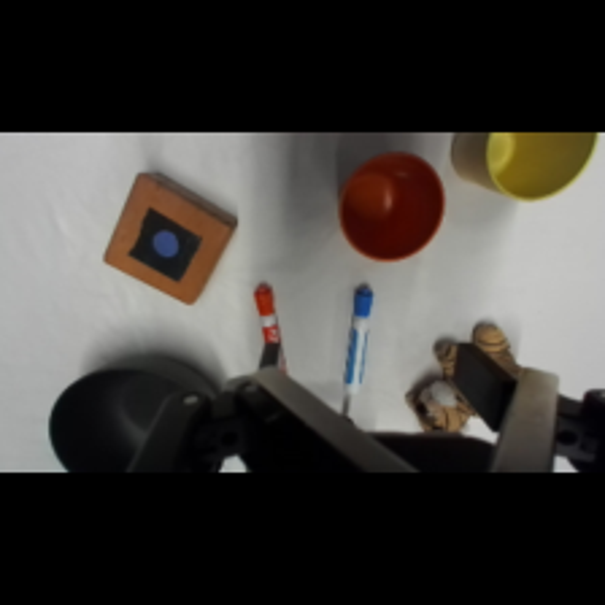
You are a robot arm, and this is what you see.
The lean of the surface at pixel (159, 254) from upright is 89°.
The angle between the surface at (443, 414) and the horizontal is 14°.
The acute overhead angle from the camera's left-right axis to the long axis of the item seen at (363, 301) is 88°.
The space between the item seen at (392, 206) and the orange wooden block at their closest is 9.2 cm.
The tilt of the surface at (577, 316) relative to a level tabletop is 0°.
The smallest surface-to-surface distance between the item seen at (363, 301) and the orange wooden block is 13.7 cm.
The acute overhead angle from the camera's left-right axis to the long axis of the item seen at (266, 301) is 80°.
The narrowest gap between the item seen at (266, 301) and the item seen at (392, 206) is 9.7 cm.
